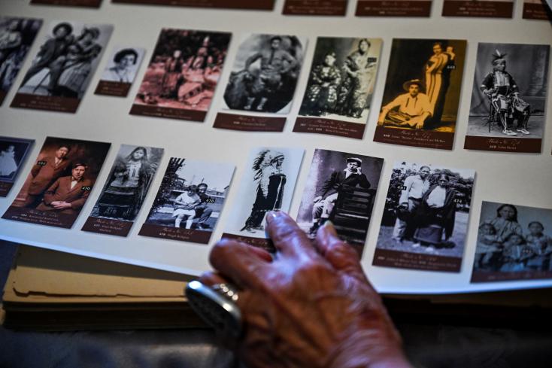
The black and white photograph near <425, 217> from the photograph of man with feather headdress near <264, 190>, distance?
A. 20.0 centimetres
B. 4.4 centimetres
C. 2.1 centimetres
D. 9.4 centimetres

D

The photograph of woman in dress near <341, 79> from the silver ring near <216, 306>, distance?
A. 11.9 centimetres
B. 18.6 centimetres
C. 29.2 centimetres

B

The photograph of man with hat near <335, 189> from the brown label plaque near <416, 261>, distance?
A. 9.7 centimetres
B. 4.3 centimetres
C. 6.5 centimetres
D. 14.6 centimetres

C

